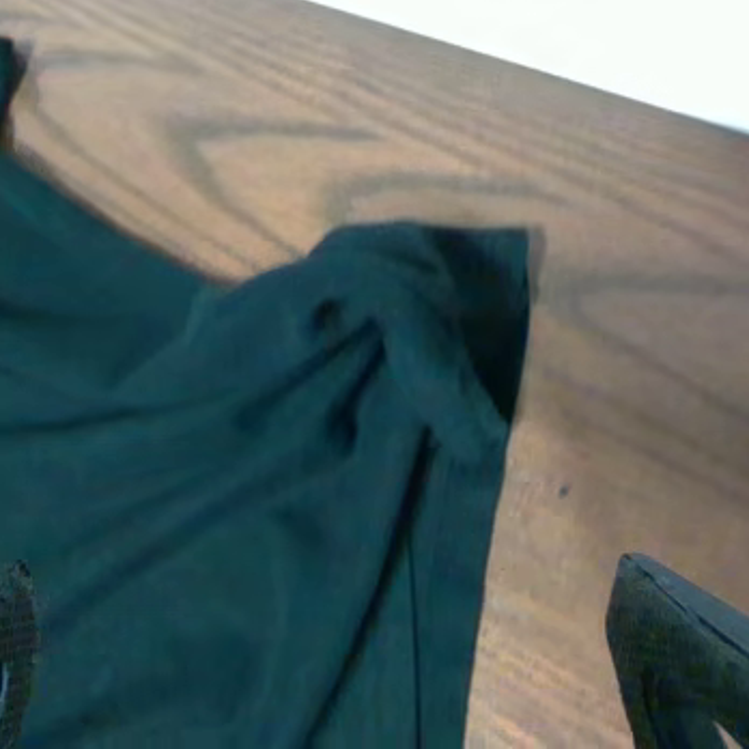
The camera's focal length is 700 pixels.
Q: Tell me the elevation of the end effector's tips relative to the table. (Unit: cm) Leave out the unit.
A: 17.9
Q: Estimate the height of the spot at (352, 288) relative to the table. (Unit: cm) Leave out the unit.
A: 6.9
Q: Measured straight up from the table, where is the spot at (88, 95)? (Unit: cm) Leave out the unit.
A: 0.0
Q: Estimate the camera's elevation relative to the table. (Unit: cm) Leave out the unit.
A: 27.8
